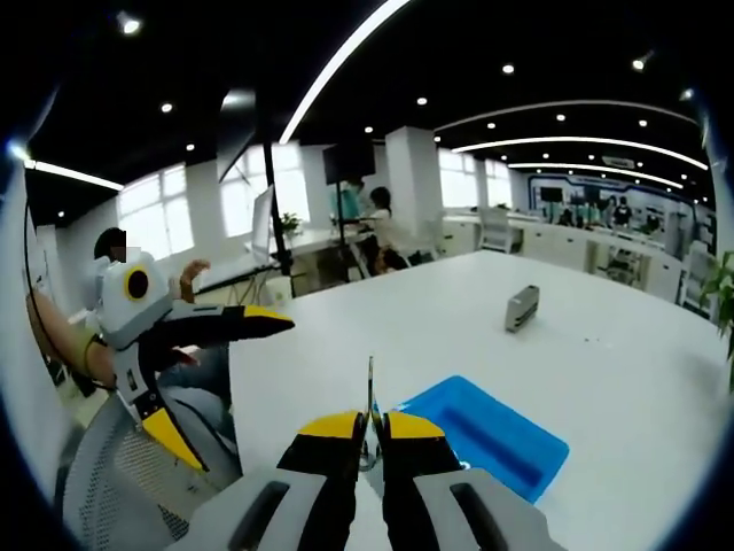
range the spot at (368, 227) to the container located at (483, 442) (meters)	2.28
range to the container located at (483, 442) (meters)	0.21
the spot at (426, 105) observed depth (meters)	2.84
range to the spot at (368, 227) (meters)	2.33
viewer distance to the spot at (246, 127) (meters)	0.51
